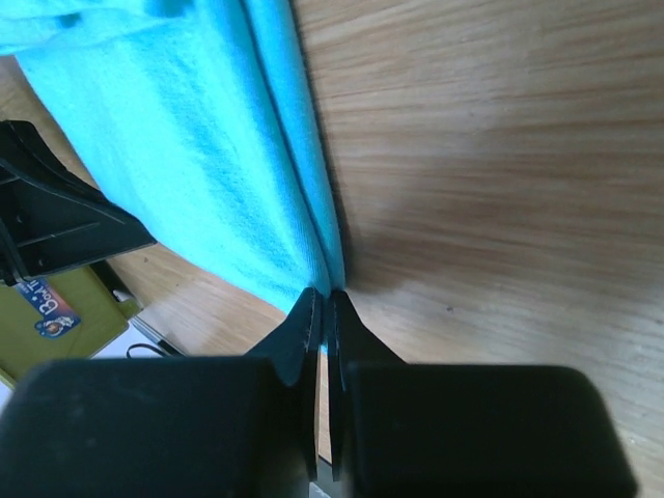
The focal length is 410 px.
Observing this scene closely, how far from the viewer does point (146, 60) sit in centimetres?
14.0

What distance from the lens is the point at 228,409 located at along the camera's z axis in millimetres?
32

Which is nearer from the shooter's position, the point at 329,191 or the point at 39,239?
the point at 329,191

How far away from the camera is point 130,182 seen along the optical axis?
21.8 centimetres

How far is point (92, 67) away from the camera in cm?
17.3

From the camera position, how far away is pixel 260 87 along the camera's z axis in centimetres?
11.2

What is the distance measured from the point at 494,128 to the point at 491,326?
0.197 ft

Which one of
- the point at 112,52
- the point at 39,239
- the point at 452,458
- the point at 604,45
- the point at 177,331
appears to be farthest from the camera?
the point at 177,331

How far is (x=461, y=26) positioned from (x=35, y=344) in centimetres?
59.8

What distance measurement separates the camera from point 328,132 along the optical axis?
11.3cm

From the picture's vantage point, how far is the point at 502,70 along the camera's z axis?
73 mm

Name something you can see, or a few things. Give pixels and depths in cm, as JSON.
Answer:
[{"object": "cloth", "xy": [198, 145], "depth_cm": 14.8}]

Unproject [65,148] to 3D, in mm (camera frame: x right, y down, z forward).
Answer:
(-218, -81, 328)

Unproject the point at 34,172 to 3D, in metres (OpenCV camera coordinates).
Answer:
(-0.184, -0.047, 0.247)

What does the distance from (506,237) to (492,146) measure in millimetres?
23

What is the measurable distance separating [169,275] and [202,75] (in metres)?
0.258

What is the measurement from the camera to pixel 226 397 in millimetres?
33

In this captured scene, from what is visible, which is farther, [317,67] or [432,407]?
[317,67]
